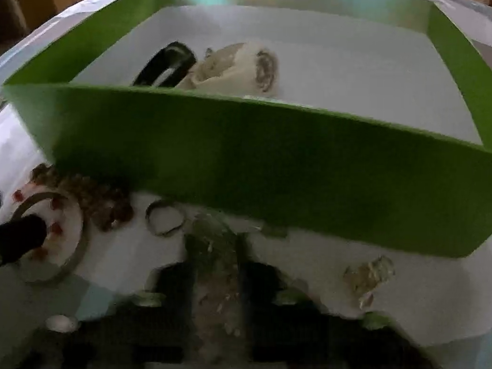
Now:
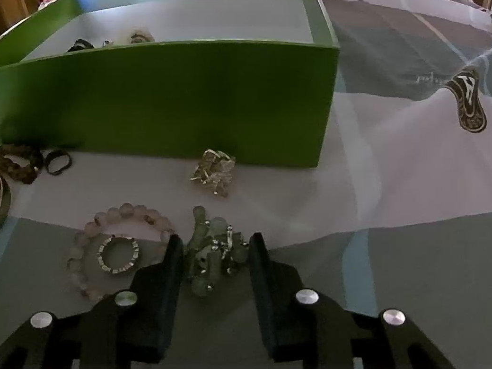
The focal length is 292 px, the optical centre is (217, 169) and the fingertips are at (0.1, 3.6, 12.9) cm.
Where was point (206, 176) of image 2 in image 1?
[371, 284]
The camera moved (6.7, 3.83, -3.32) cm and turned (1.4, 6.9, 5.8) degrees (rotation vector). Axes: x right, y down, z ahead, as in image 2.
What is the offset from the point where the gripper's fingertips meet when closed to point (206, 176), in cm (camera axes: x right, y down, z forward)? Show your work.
In image 1: (371, 284)
Lens distortion: too large to triangulate
Estimated depth ≈ 15.4 cm
Right of the camera = (x - centre x) * depth / focal length = (206 - 217) * 15.4 / 292 = -0.6 cm
Down from the camera = (y - centre y) * depth / focal length = (176 - 169) * 15.4 / 292 = 0.4 cm
Offset = (right, down, depth) - fingertips = (-0.6, 0.4, 15.4) - (0.1, 3.6, 12.9) = (-0.7, -3.2, 2.5) cm
If I closed now, would that point be between the fingertips? no
